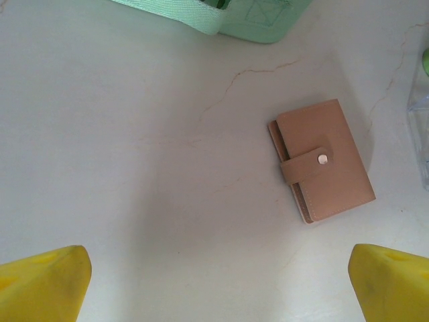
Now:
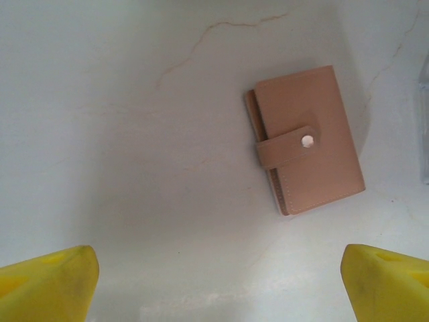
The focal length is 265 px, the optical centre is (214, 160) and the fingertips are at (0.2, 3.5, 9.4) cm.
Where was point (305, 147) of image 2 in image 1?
[321, 164]
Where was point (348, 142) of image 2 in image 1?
[356, 159]
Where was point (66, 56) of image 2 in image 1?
[131, 100]
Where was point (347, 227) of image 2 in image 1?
[364, 234]
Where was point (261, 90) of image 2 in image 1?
[282, 121]
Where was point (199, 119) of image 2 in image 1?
[233, 145]
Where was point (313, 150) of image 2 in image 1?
[328, 166]
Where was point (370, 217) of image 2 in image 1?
[383, 224]
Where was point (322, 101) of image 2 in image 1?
[331, 127]
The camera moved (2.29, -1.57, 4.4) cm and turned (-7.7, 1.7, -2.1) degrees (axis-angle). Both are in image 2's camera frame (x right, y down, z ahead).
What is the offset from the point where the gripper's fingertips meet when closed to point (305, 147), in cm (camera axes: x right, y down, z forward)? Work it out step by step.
Same point in image 1: (321, 164)
Lens distortion: small
Without the rotation = (321, 164) rotated by (7.7, -1.7, 2.1) degrees = (313, 132)
Parallax in y = 132 - 147 = -15 px
Pixels from centre = 132 - 160 = -28 px
Depth = (focal length * move down - pixels from centre * move ahead) / parallax = (265 * (-1.57) - (-28) * 4.4) / (-15) = (-416.05 - (-123.2)) / (-15) = -292.85 / (-15) = 19.5 cm
Right of the camera = (x - centre x) * depth / focal length = (305 - 214) * 19.5 / 265 = 6.7 cm
Down from the camera = (y - centre y) * depth / focal length = (147 - 160) * 19.5 / 265 = -1.0 cm
Offset = (right, down, depth) - fingertips = (6.7, -1.0, 19.5) - (0.2, 3.5, 9.4) = (6.5, -4.5, 10.1) cm
Between the fingers? no
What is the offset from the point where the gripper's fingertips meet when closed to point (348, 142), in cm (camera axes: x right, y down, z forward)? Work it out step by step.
Same point in image 1: (356, 159)
Lens distortion: small
Without the rotation = (356, 159) rotated by (7.7, -1.7, 2.1) degrees = (348, 129)
Parallax in y = 129 - 142 = -13 px
Pixels from centre = 129 - 160 = -31 px
Depth = (focal length * move down - pixels from centre * move ahead) / parallax = (265 * (-1.57) - (-31) * 4.4) / (-13) = (-416.05 - (-136.4)) / (-13) = -279.65 / (-13) = 21.5 cm
Right of the camera = (x - centre x) * depth / focal length = (348 - 214) * 21.5 / 265 = 10.9 cm
Down from the camera = (y - centre y) * depth / focal length = (142 - 160) * 21.5 / 265 = -1.5 cm
Offset = (right, down, depth) - fingertips = (10.9, -1.5, 21.5) - (0.2, 3.5, 9.4) = (10.7, -5.0, 12.1) cm
Between the fingers? no
